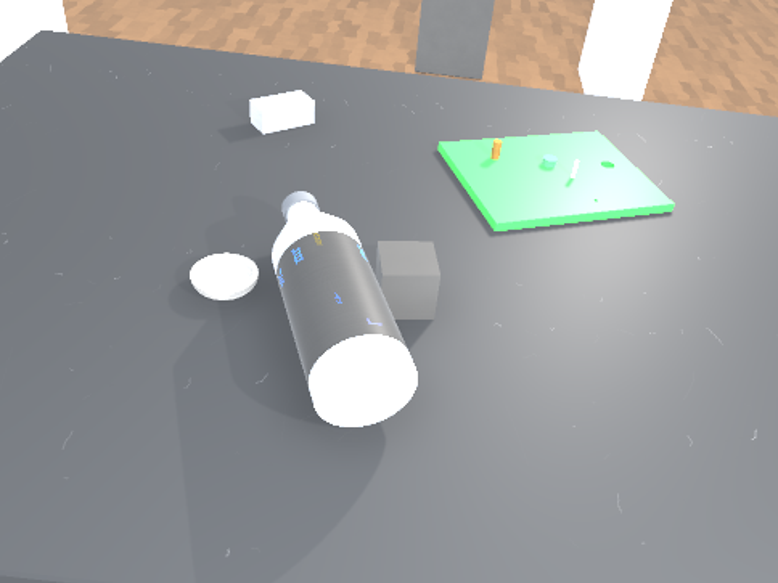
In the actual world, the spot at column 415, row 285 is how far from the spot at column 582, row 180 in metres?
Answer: 0.288 m
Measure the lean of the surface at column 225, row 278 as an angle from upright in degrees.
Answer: 90 degrees
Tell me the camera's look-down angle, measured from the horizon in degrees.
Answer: 39 degrees
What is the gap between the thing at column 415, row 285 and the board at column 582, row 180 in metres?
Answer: 0.109 m
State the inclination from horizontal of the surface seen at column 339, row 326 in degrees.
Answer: 20 degrees
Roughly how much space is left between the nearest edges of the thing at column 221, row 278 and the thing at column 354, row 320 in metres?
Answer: 0.017 m
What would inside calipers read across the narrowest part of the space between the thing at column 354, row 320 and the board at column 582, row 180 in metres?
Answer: 0.155 m
